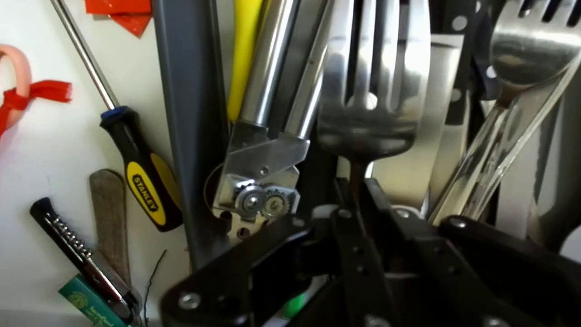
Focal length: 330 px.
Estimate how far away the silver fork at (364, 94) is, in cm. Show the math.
Real span ≈ 4.6 cm
Opposite edges: (321, 89), (424, 102)
Span in pixels = √((424 − 321)² + (102 − 89)²) = 104 px
Depth = focal length × real span ÷ span in pixels = 330 × 4.6 ÷ 104 = 14.6 cm
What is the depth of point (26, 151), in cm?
26.4
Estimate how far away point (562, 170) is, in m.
0.210
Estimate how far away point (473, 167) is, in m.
0.202
